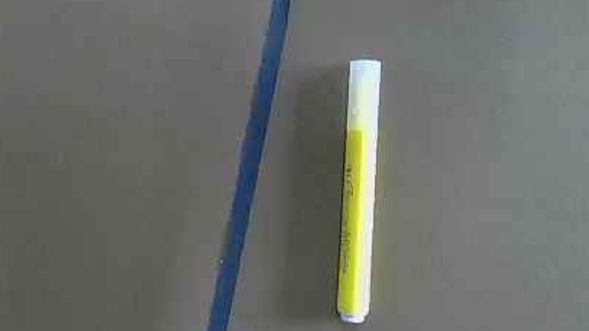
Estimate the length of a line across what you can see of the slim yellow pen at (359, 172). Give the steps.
True size ≈ 13.4 cm
Edge pixels: (352, 323), (365, 60)
Size in pixels = √((365 - 352)² + (323 - 60)²) = 263 px
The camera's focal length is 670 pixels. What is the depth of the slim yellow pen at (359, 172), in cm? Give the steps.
Depth = focal length · true size / size in pixels = 670 · 13.4 / 263 = 34.1 cm
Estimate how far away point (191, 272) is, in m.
0.353
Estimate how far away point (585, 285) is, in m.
0.349
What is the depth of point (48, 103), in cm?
35.5
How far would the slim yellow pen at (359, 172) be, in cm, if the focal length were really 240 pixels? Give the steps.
Depth = focal length · true size / size in pixels = 240 · 13.4 / 263 = 12.2 cm
